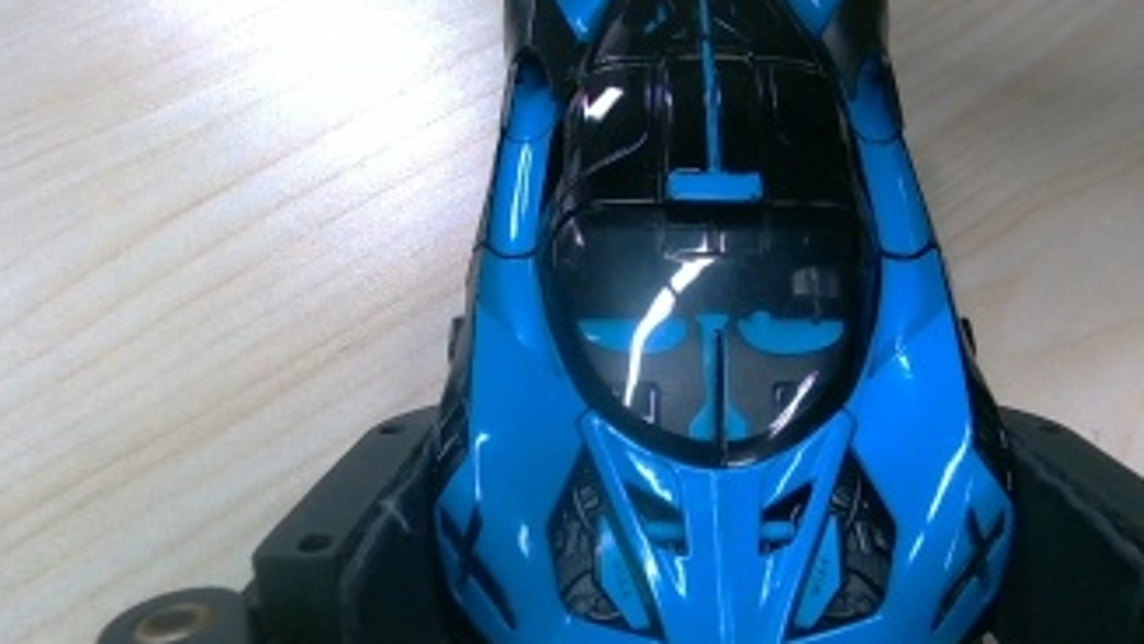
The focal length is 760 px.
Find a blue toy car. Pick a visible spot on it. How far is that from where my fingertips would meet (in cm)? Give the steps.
Where the fingertips would meet: pixel (702, 456), depth ≈ 11.4 cm
Blue toy car: pixel (722, 512), depth ≈ 7.7 cm
Ahead = object depth - fingertip depth = 7.7 - 11.4 = -3.7 cm
Right of the fingertips ≈ -0.1 cm
Down from the fingertips ≈ 0.3 cm
Straight-line distance = sqrt(ahead^2 + right^2 + down^2) = sqrt((-3.7)^2 + (-0.1)^2 + 0.3^2) = 3.7 cm
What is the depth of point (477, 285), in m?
0.089
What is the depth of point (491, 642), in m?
0.076
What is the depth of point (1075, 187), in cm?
14.5
